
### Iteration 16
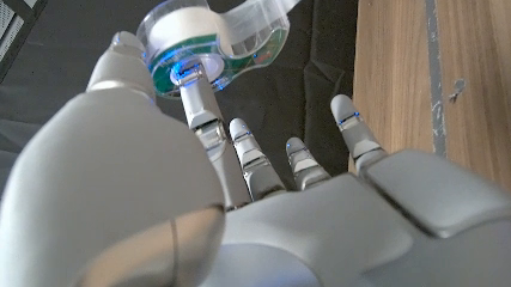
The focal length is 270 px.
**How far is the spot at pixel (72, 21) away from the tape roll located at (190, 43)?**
771 mm


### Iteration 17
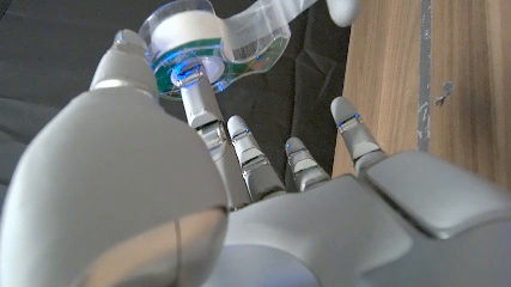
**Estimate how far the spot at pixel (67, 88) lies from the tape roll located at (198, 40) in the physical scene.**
598 mm

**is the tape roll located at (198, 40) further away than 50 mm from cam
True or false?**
true

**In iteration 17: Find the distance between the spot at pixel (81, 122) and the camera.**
53 mm

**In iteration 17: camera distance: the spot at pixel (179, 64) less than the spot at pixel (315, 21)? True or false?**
true

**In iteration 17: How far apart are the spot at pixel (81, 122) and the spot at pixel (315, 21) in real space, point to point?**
691 mm

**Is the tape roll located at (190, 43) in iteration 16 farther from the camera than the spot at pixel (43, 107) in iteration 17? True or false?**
false

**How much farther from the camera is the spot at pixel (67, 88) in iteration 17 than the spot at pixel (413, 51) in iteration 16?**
206 mm

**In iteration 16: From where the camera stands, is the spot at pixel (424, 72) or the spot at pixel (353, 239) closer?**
the spot at pixel (353, 239)

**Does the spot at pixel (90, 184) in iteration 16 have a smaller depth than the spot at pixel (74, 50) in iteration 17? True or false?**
true

